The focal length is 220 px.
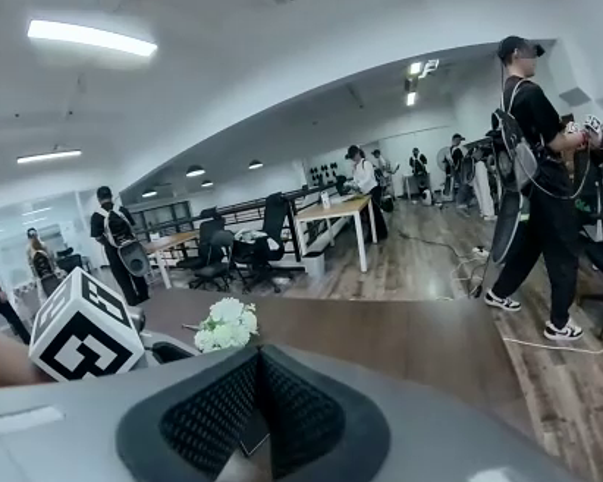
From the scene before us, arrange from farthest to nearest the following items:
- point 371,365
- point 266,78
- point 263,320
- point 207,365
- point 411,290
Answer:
1. point 266,78
2. point 411,290
3. point 263,320
4. point 371,365
5. point 207,365

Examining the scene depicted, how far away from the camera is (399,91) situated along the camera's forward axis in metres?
4.251

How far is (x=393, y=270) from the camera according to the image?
7.493 ft

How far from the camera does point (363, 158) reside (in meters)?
2.969

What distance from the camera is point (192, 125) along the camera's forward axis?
2.787 metres

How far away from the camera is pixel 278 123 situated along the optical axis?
446.1cm

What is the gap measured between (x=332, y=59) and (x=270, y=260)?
2.272m

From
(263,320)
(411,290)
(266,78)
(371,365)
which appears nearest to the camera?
(371,365)

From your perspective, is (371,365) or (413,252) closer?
(371,365)

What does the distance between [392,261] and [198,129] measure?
3.106 meters

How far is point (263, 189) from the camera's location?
4650mm

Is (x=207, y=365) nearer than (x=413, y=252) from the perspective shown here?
Yes

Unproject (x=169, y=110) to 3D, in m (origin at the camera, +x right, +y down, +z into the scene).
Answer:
(-2.028, -2.107, 2.819)

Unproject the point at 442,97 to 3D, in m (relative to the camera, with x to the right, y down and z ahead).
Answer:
(3.111, -2.999, 3.987)

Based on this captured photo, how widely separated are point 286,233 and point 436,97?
4.467 meters

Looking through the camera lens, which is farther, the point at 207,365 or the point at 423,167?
the point at 423,167

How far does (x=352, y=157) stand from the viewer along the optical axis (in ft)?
9.799

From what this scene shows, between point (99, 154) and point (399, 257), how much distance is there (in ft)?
20.159

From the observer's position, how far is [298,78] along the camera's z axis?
211.0cm

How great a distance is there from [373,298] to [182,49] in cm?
380.9

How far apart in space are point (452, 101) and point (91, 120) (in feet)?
24.087

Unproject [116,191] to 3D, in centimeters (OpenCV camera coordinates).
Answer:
(-418.9, -116.5, 395.4)

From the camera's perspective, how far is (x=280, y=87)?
220.6cm
